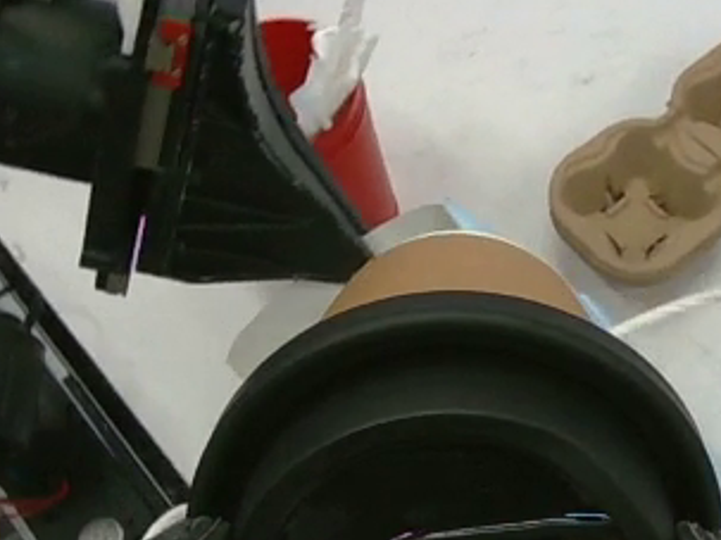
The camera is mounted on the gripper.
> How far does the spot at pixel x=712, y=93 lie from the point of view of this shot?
roughly 644mm
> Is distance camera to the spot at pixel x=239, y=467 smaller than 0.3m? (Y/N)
Y
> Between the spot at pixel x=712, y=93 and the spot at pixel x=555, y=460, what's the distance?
roughly 581mm
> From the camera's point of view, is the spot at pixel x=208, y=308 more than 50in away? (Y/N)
N
